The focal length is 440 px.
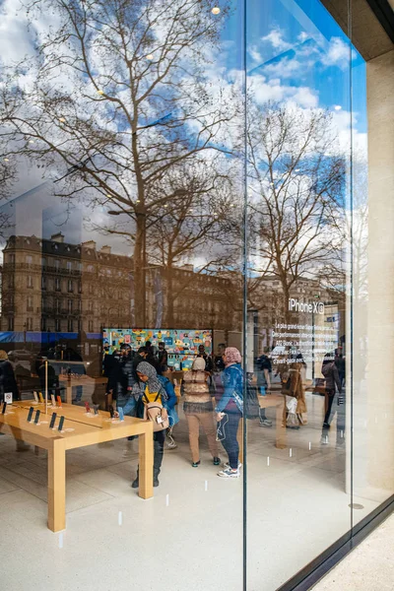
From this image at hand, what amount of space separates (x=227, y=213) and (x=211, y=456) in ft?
11.6

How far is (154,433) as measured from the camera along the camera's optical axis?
301 centimetres

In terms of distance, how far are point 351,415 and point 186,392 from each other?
5.75 feet

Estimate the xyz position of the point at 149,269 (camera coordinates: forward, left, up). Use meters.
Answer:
(9.57, 1.03, 0.57)

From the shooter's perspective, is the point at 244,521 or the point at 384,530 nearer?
the point at 244,521

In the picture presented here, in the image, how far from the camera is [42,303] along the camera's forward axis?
122 inches

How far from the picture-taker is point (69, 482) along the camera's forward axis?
2.14 m

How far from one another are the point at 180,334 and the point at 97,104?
2.97 meters

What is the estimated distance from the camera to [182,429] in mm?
3041

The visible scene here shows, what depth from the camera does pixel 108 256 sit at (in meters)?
10.5

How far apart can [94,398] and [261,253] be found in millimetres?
1819

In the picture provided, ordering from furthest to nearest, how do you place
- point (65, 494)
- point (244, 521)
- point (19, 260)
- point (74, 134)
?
1. point (74, 134)
2. point (19, 260)
3. point (244, 521)
4. point (65, 494)

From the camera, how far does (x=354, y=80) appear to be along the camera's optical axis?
4.34 m

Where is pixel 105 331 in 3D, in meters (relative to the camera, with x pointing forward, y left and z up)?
(7.95, 1.64, -0.65)

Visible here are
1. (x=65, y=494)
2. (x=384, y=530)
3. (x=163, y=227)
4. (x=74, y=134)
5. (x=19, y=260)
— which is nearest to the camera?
(x=65, y=494)

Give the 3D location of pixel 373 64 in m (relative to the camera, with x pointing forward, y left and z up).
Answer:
(4.57, -1.83, 2.39)

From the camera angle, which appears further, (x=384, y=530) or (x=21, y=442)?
(x=384, y=530)

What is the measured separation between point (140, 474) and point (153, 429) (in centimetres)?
59

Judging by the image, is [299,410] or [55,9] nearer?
[55,9]

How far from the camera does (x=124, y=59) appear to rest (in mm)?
4449

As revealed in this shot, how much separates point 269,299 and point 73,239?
6.48m

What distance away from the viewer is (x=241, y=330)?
2977mm

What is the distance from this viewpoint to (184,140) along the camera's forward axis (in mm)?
6215
